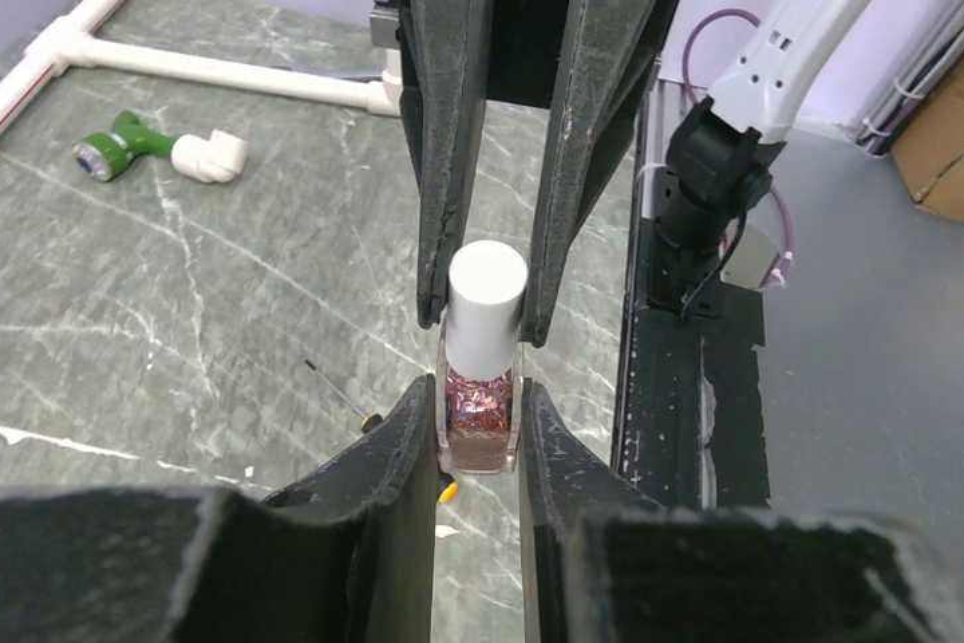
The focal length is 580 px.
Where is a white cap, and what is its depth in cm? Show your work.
Location: (489, 267)
Edge pixels: (448, 305), (519, 316)
Size in the image = √((519 - 448)² + (316 - 305)²) = 72 px
True size ≈ 1.4 cm
Distance from the camera = focal length · true size / size in the image = 580 · 1.4 / 72 = 11.3 cm
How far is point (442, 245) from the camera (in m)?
0.120
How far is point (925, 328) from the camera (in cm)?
56.9
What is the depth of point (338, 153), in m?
0.603
